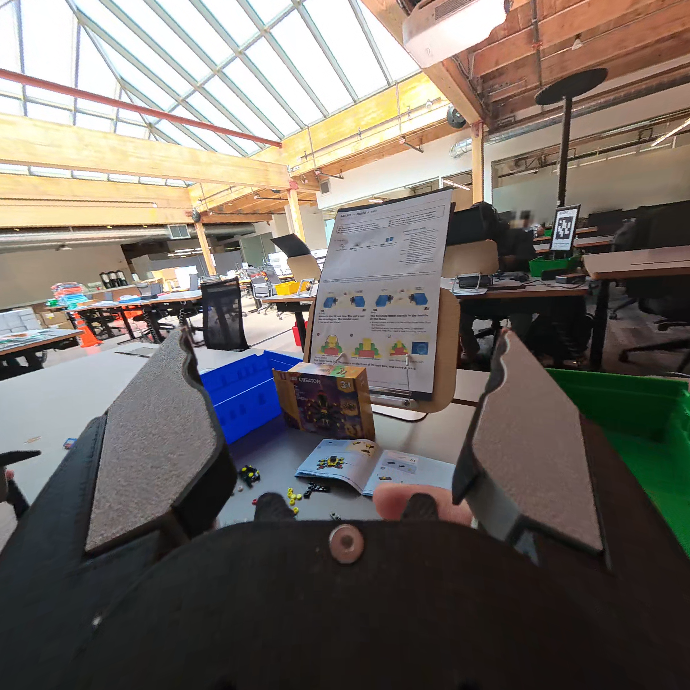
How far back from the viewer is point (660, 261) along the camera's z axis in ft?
4.49

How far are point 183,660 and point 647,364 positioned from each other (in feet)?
9.39

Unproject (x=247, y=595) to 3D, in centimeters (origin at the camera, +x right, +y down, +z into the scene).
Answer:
(-1.5, 3.8, 4.4)

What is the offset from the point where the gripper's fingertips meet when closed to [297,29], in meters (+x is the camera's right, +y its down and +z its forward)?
(-0.739, -4.928, 4.379)

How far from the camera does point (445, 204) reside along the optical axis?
60.3 centimetres

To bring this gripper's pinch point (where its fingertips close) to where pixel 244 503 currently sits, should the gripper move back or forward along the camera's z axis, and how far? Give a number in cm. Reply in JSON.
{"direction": "forward", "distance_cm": 30.2}

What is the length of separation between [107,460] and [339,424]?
19.96 inches

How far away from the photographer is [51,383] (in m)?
1.26

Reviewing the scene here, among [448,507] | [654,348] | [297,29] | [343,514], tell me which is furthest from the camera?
[297,29]

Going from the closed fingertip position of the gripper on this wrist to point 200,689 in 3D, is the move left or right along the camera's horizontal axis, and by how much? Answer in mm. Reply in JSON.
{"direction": "left", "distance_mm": 18}

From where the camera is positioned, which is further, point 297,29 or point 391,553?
point 297,29

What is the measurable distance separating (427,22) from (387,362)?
3.16 m

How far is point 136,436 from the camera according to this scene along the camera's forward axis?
0.240 feet

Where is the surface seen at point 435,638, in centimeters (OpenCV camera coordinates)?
(1.3, 4.1, 4.0)

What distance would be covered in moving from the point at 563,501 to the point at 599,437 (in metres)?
0.03

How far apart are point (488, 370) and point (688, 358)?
3.883ft

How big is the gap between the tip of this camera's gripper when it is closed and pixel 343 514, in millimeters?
360

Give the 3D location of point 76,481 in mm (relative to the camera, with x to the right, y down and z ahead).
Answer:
(-59, 30, 63)

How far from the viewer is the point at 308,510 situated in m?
0.42

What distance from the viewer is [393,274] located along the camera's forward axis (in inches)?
23.75

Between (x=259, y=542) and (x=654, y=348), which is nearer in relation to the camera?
(x=259, y=542)

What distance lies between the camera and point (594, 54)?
424.4 cm

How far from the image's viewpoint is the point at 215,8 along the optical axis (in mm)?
4064

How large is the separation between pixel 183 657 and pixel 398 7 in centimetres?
373.3

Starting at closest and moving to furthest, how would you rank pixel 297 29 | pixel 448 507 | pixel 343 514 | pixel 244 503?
pixel 448 507 → pixel 343 514 → pixel 244 503 → pixel 297 29

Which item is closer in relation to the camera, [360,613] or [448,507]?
[360,613]

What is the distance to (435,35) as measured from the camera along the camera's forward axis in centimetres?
236.3
